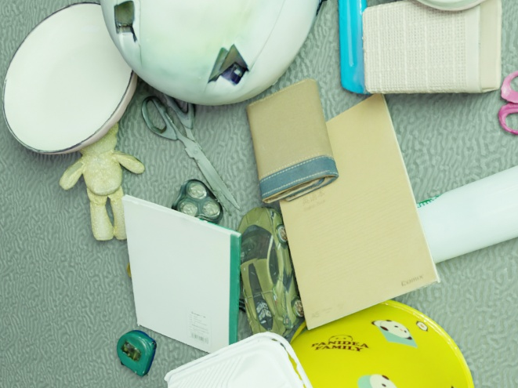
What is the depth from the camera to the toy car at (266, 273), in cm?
82.1
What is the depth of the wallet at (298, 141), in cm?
76.9
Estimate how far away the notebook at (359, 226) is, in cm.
74.3
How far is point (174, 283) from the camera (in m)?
0.858
